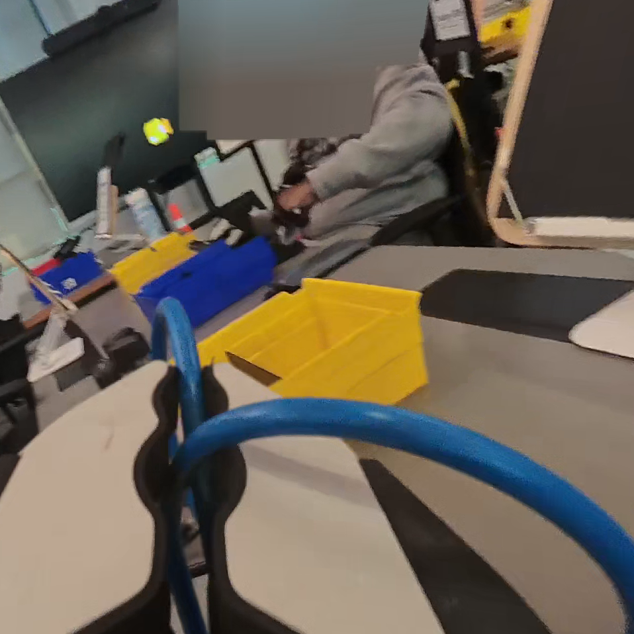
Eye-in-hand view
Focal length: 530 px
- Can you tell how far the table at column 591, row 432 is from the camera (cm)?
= 46.0
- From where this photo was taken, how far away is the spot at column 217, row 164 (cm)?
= 447.3
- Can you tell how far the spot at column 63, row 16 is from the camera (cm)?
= 459.3
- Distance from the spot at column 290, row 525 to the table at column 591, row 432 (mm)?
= 440
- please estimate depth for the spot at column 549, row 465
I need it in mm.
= 440
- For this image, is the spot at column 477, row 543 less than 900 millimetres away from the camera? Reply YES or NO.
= YES.
